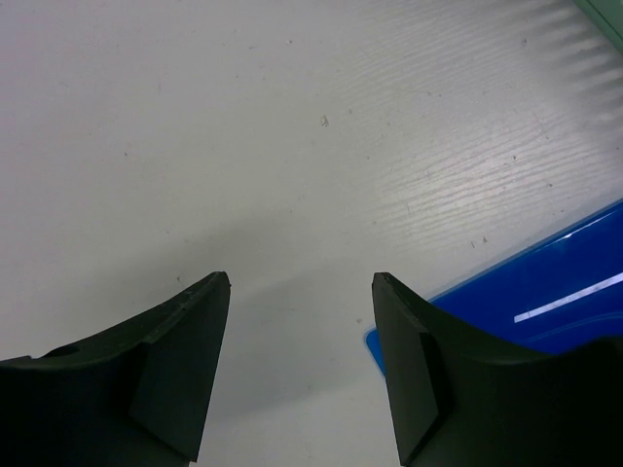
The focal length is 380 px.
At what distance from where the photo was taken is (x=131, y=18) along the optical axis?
24.9 cm

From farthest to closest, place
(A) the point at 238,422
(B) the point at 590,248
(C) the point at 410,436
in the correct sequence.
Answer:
(A) the point at 238,422
(B) the point at 590,248
(C) the point at 410,436

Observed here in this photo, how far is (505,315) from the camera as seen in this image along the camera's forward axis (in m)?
0.234

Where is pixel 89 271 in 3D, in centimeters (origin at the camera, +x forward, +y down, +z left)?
(25.8, 2.3, 15.4)

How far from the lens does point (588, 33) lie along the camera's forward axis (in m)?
0.226

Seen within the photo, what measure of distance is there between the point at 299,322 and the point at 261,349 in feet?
0.103

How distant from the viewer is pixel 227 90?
0.246m

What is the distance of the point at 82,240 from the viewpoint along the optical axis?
0.846 ft

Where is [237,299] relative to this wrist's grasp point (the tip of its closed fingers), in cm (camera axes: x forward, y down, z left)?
(10.1, 2.3, 4.5)

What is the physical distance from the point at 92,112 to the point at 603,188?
330 millimetres

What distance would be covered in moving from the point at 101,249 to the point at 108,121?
87 millimetres

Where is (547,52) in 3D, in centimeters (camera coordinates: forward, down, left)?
(22.9, -11.4, -14.2)

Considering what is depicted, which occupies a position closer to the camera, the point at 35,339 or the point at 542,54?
the point at 542,54

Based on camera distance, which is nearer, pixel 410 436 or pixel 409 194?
pixel 410 436

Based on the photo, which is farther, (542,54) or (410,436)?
(542,54)

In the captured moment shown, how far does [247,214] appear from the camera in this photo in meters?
0.248

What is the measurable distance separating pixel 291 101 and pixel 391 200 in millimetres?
90

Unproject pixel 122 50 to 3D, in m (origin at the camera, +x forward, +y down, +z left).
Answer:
(0.251, -0.126, 0.128)

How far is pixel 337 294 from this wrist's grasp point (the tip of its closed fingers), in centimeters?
10.0

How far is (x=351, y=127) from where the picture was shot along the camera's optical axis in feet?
0.788

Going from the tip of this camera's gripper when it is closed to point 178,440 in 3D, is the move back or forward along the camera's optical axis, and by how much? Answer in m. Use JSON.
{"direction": "back", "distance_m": 0.052}

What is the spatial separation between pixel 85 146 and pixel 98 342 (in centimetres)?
22.3

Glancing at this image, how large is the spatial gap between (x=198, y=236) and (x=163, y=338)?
0.170 meters

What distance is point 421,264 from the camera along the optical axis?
0.786 feet

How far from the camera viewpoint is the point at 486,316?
0.235 m

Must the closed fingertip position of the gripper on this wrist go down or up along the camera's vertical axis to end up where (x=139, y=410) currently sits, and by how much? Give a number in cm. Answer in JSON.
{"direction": "down", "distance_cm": 1.8}

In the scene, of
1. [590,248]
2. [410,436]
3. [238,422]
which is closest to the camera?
[410,436]
